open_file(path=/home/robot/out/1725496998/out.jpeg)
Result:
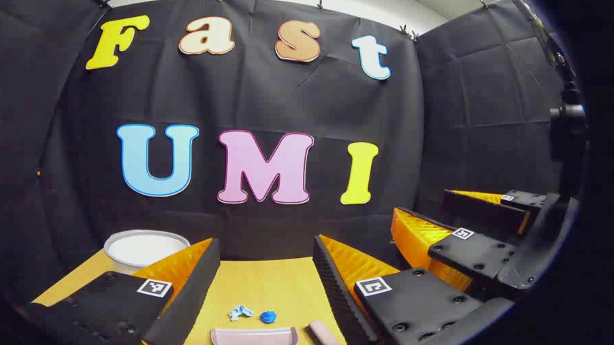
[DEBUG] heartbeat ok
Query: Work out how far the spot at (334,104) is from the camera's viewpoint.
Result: around 0.832 m
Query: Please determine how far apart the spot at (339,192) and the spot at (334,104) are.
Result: around 0.404 m
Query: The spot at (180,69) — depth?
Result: around 0.623 m
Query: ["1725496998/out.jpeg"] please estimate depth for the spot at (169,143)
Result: around 0.651 m
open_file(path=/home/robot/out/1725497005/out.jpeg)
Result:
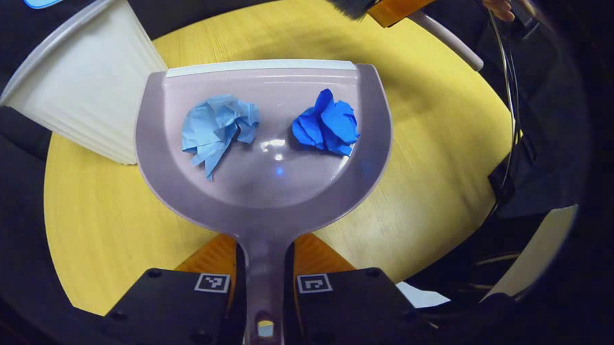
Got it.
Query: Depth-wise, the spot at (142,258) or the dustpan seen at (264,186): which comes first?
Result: the dustpan seen at (264,186)
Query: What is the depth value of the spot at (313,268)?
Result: around 0.095 m
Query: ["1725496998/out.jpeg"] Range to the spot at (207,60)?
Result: around 0.653 m
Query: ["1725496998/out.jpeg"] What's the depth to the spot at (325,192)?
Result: around 0.865 m
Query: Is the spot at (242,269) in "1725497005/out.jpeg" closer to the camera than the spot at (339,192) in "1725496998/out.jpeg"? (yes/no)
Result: yes
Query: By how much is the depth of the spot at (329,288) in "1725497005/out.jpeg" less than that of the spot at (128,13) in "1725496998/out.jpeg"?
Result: 0.401 m
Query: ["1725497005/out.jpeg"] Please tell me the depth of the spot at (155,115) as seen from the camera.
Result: around 0.120 m
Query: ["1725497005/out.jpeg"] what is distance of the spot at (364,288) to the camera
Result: around 0.074 m
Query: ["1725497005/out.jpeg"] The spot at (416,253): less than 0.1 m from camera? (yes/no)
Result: no
